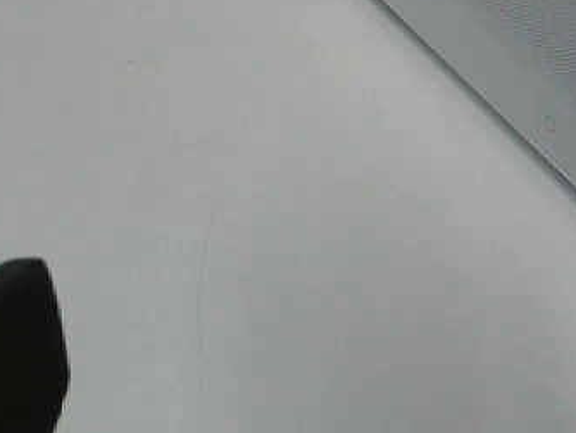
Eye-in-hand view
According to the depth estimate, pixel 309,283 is 0.419 m from the camera.
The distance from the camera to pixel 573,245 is 0.420 m.
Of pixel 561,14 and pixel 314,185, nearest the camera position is pixel 561,14.
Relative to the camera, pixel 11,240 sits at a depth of 0.444 m.
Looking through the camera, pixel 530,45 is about 0.405 m away.
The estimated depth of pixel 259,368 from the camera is 0.396 m.
